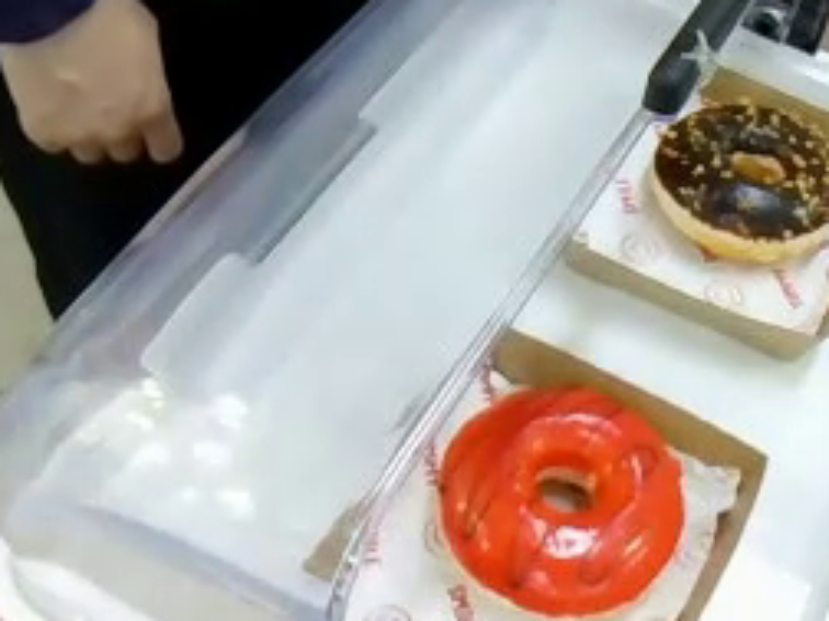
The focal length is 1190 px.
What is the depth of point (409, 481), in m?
0.46
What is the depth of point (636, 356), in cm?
51.7
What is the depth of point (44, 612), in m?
0.39
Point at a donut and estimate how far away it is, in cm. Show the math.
Pixel: (564, 487)
Edge pixels: (442, 502), (682, 502)
Apparent size = 682 - 442 = 240 px
Actual size ≈ 8.8 cm
Depth = focal length × actual size / apparent size = 1190 × 8.8 / 240 = 43.6 cm
